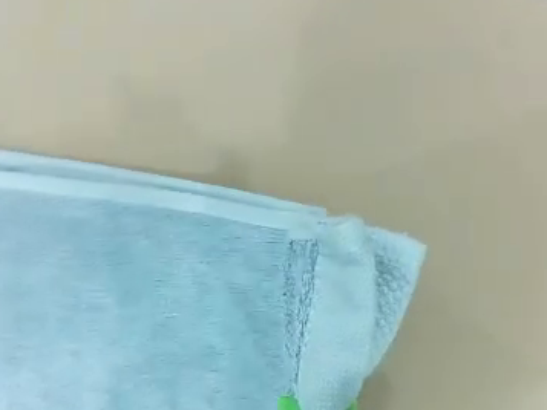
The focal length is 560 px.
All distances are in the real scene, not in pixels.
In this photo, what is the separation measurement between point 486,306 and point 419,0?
14.7 centimetres

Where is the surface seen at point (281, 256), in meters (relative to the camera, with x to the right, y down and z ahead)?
(0.003, 0.022, 0.241)

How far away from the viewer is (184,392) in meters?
0.24

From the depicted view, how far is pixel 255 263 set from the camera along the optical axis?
0.24 metres

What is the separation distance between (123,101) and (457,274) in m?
0.17

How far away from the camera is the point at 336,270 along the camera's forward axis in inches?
5.26

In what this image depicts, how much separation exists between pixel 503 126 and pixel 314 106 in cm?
8.8

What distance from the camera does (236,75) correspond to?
24.1 centimetres

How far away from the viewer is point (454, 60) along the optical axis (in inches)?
9.52

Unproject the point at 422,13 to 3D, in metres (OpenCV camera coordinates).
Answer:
(0.067, -0.091, 0.241)

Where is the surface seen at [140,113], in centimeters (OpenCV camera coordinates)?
(-5.9, -4.1, 24.1)

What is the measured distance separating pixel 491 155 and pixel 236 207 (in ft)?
0.39

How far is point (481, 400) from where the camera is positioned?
0.806 ft

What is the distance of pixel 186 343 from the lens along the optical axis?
0.24 meters

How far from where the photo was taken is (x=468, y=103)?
0.24m

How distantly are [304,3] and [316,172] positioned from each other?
77mm

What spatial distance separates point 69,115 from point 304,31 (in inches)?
4.38

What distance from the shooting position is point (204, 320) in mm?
242
